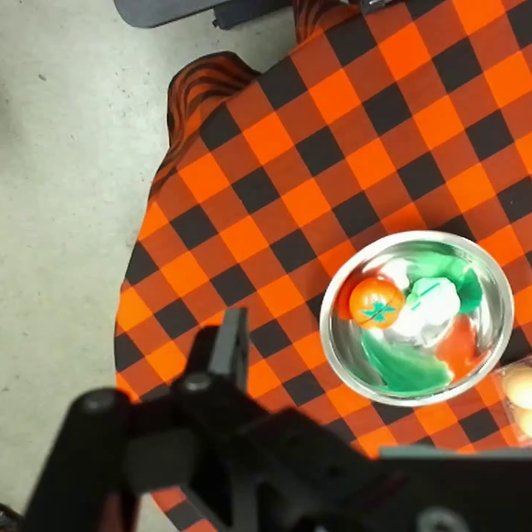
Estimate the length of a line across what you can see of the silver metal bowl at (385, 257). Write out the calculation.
Physical span ≈ 19.7 cm
Edge pixels: (320, 318), (513, 318)
Span in the image = 513 - 320 = 193 px
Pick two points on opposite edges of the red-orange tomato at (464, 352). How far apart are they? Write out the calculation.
Physical span ≈ 4.7 cm
Edge pixels: (449, 332), (474, 365)
Span in the image = √((474 - 449)² + (365 - 332)²) = 41 px
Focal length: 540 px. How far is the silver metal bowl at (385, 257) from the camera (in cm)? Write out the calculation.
Distance from the camera = focal length · physical span / span in the image = 540 · 19.7 / 193 = 55.1 cm
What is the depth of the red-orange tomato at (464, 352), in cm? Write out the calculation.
Distance from the camera = focal length · physical span / span in the image = 540 · 4.7 / 41 = 61.9 cm
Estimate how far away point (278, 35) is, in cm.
123.9
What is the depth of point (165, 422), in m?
0.111
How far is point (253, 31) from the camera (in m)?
1.238
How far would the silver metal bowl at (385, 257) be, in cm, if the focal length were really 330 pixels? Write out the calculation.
Distance from the camera = focal length · physical span / span in the image = 330 · 19.7 / 193 = 33.7 cm
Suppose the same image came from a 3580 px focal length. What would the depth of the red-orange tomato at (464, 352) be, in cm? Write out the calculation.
Distance from the camera = focal length · physical span / span in the image = 3580 · 4.7 / 41 = 410.4 cm
